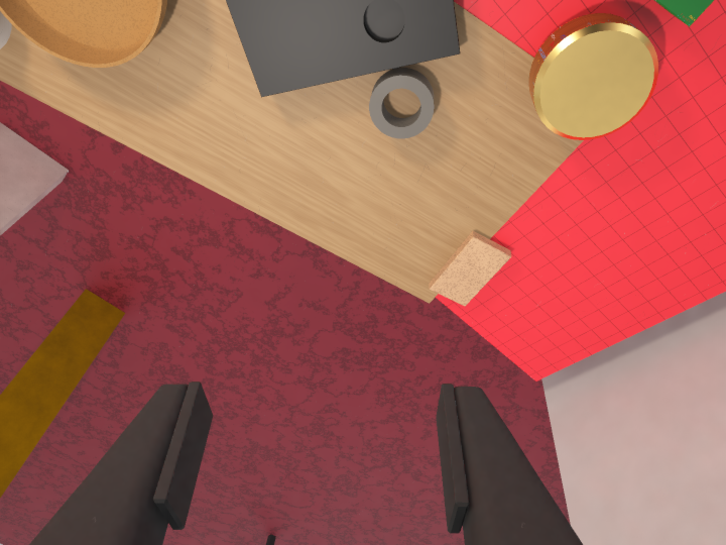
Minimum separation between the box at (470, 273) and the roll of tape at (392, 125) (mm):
120
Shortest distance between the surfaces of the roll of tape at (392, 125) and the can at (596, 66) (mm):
74
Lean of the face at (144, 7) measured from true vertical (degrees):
90
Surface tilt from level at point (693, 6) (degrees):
0
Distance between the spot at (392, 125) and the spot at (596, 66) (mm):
155
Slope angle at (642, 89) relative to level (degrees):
0
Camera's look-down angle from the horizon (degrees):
50
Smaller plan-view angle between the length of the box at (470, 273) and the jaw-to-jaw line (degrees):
62
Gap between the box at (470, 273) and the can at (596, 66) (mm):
125
